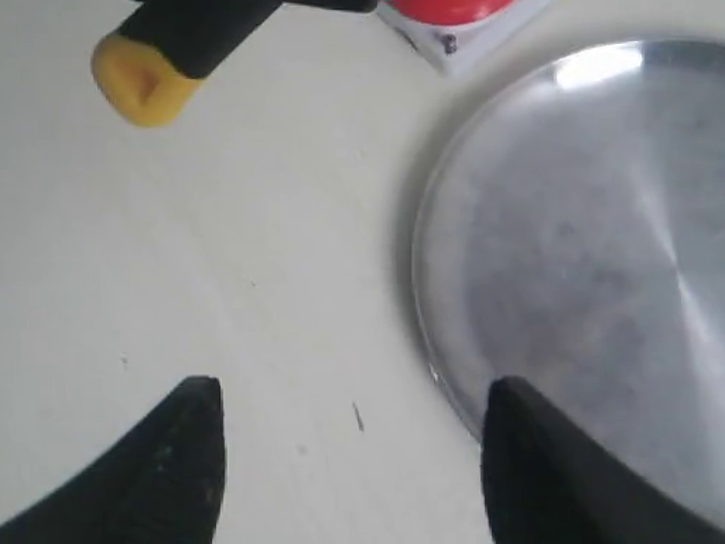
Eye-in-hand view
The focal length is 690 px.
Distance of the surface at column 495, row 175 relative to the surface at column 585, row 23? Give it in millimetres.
119
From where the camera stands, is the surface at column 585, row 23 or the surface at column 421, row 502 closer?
surface at column 421, row 502
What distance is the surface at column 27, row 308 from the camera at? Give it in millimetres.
417
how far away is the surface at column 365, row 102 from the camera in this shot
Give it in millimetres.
426
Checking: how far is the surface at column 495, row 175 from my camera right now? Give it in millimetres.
386
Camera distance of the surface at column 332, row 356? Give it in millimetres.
371
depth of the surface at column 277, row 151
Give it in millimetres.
424
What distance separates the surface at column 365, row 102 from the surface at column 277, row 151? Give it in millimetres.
62
